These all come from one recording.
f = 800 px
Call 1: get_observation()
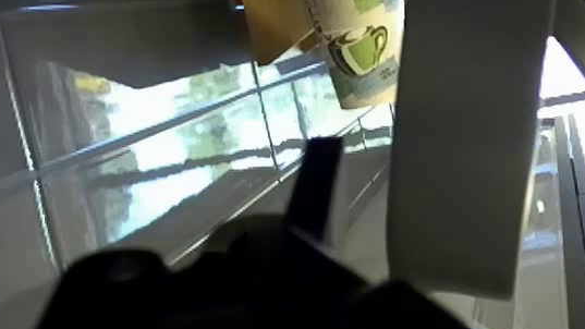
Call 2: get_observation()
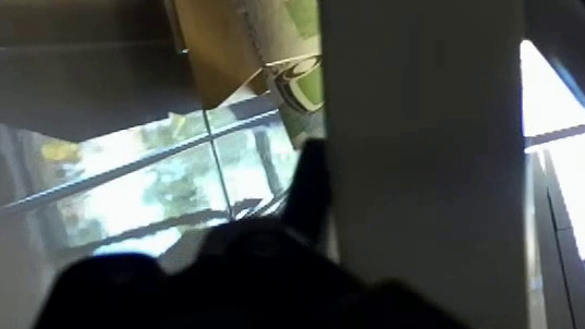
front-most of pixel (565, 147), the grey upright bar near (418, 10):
The grey upright bar near (418, 10)
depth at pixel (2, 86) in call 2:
55.0 centimetres
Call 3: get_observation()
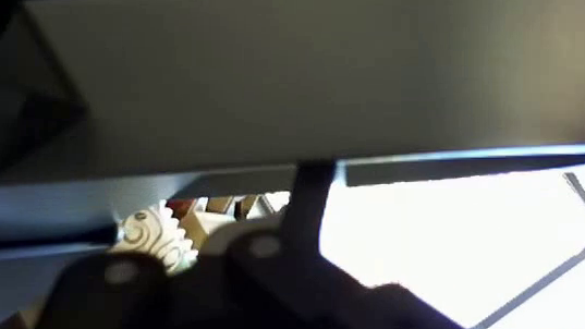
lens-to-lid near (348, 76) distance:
13.4 centimetres
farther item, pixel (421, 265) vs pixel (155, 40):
Pixel (421, 265)
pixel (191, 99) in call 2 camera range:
80.9 centimetres
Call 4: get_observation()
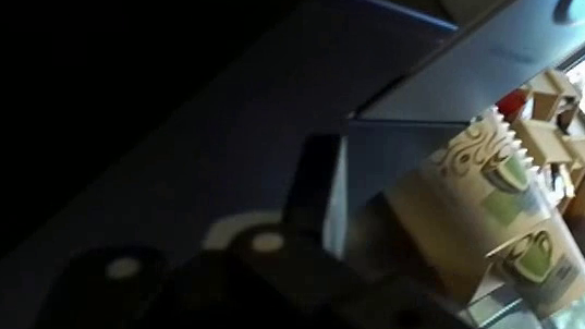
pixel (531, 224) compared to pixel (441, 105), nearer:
Pixel (441, 105)
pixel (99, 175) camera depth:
19.6 centimetres
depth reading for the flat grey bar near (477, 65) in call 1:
17.2 centimetres
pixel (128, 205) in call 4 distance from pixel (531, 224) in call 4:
44.0 centimetres
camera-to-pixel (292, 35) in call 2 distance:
48.9 centimetres
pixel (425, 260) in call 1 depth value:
19.5 centimetres
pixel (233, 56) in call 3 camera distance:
13.7 centimetres
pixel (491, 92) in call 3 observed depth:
13.2 centimetres
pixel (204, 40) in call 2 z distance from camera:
64.1 centimetres
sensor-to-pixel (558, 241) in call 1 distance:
75.1 centimetres
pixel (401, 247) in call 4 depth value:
85.5 centimetres
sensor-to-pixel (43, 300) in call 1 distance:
53.8 centimetres
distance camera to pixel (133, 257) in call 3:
11.6 centimetres
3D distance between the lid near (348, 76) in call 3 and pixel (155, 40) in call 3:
3.3 centimetres
